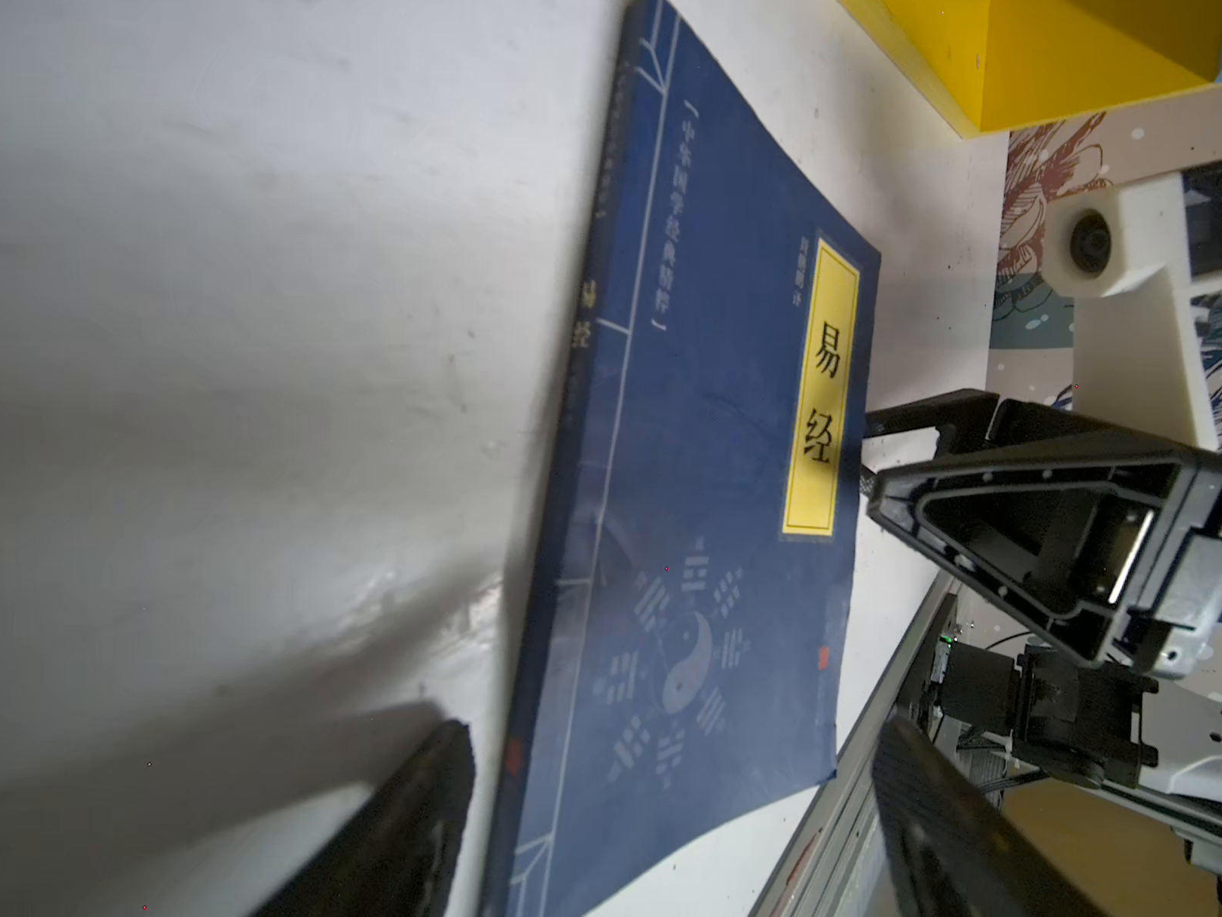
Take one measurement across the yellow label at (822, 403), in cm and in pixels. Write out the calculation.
Physical size ≈ 9.4 cm
Opposite edges: (807, 534), (840, 256)
Apparent size = √((840 − 807)² + (534 − 256)²) = 280 px
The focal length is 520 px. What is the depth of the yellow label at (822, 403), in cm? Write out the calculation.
Distance = focal length × physical size / apparent size = 520 × 9.4 / 280 = 17.5 cm
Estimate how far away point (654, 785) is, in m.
0.128
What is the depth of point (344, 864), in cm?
6.3
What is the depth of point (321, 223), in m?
0.070
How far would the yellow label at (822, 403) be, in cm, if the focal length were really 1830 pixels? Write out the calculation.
Distance = focal length × physical size / apparent size = 1830 × 9.4 / 280 = 61.4 cm
